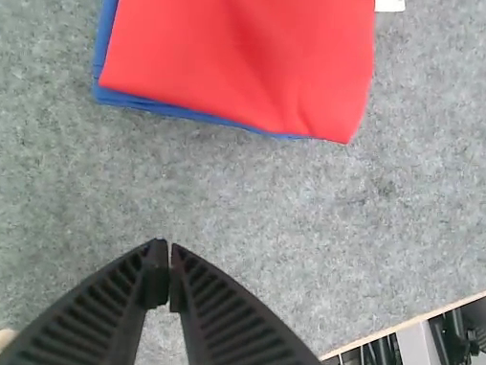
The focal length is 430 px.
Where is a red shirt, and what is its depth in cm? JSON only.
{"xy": [246, 30], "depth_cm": 22.5}
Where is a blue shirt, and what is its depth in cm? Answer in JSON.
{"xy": [105, 27], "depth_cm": 22.5}
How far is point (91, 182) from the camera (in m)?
0.259
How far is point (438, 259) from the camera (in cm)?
31.3
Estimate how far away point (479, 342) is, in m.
0.930
